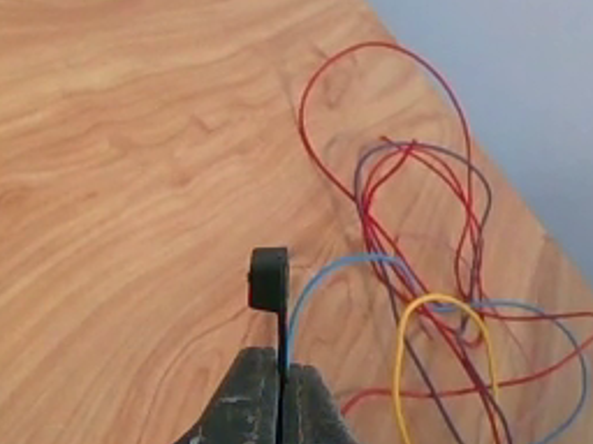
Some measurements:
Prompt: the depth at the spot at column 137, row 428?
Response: Approximately 218 mm

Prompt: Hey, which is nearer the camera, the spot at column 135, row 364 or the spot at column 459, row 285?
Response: The spot at column 135, row 364

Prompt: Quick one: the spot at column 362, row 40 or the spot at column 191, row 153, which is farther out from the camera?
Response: The spot at column 362, row 40

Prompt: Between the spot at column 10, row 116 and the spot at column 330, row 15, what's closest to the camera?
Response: The spot at column 10, row 116

